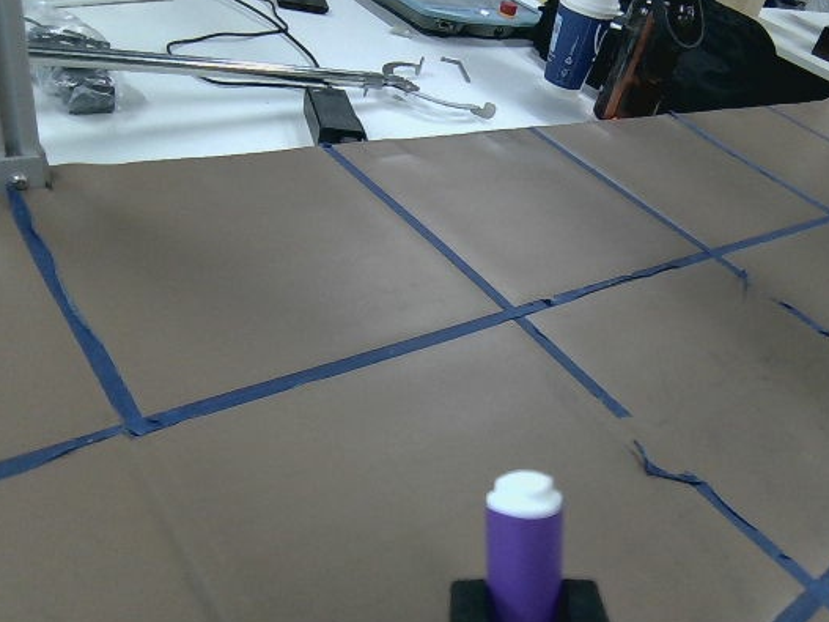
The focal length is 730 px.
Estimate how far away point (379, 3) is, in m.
1.19
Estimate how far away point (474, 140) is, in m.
0.69
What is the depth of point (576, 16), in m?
1.01
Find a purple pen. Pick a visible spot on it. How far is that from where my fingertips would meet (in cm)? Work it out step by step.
Where the fingertips would meet: pixel (530, 619), depth ~ 16.0 cm
Purple pen: pixel (524, 503), depth ~ 14.1 cm
Forward = object depth - fingertip depth = 14.1 - 16.0 = -1.9 cm
Right of the fingertips ~ -0.3 cm
Down from the fingertips ~ -3.0 cm
Straight-line distance = sqrt(forward**2 + right**2 + down**2) = sqrt((-1.9)**2 + (-0.3)**2 + (-3.0)**2) = 3.6 cm
